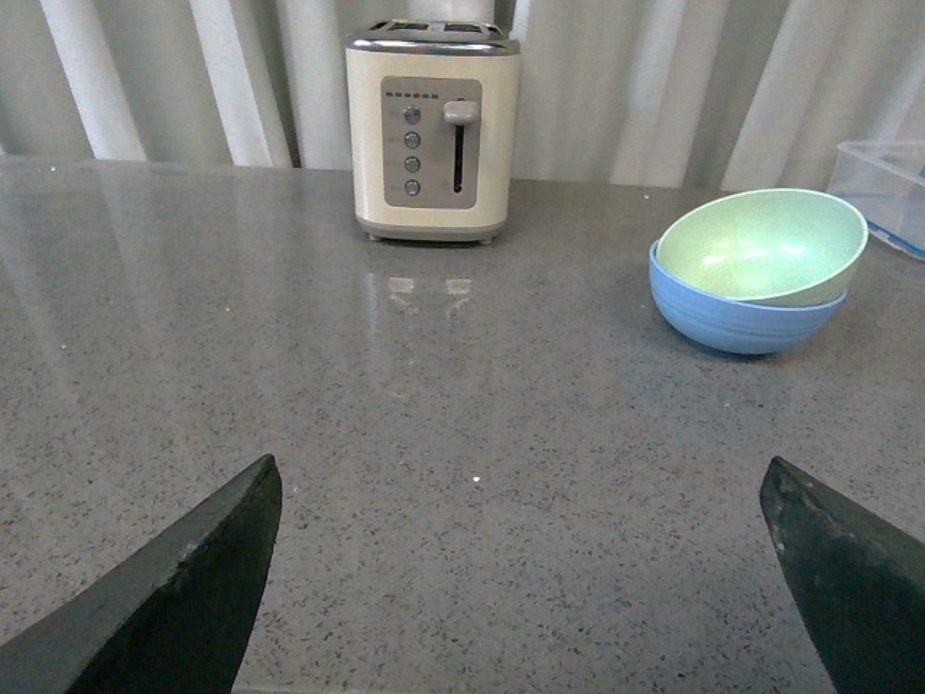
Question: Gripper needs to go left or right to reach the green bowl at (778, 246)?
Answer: right

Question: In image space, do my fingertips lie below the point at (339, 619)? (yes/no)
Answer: no

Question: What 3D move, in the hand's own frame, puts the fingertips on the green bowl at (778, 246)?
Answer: right: 24.3 centimetres / down: 8.3 centimetres / forward: 35.9 centimetres

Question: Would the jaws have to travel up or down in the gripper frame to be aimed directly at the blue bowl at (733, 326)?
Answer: down

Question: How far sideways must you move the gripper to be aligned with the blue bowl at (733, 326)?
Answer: right: 17.9 centimetres

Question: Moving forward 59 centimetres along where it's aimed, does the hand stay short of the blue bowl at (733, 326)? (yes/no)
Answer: no

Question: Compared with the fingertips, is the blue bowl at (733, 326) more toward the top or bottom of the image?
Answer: top

